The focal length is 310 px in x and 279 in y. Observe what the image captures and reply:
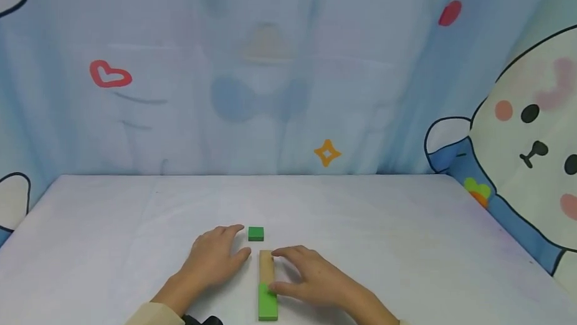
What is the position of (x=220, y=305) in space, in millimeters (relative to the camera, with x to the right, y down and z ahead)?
(-107, 250, 462)

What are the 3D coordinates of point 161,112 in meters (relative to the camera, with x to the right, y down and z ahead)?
(-0.267, -0.115, 0.643)

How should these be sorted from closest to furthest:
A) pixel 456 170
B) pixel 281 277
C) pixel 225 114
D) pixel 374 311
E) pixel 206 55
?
pixel 374 311
pixel 281 277
pixel 206 55
pixel 225 114
pixel 456 170

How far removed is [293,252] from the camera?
0.484 metres

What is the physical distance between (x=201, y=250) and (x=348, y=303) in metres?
0.249

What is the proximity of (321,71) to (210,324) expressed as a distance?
530 mm

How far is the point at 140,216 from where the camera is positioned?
1.978 ft

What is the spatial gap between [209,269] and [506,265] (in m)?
0.573

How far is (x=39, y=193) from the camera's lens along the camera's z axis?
624 mm

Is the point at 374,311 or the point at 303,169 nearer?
the point at 374,311

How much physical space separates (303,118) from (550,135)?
1.583 ft

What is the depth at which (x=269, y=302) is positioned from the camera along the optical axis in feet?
1.518

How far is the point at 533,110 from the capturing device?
2.138 ft

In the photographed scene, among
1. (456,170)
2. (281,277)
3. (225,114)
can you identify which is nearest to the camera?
(281,277)

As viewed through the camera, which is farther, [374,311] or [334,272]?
[334,272]

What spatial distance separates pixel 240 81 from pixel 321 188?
33.1 centimetres

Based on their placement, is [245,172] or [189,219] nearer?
[189,219]

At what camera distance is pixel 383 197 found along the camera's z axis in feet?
2.420

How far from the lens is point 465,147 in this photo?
82.1 centimetres

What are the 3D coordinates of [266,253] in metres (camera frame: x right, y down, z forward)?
(-0.041, 0.185, 0.548)

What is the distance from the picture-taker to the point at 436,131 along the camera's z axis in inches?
31.17

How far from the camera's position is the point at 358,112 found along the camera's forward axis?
2.323 ft

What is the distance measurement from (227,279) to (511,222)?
0.619m
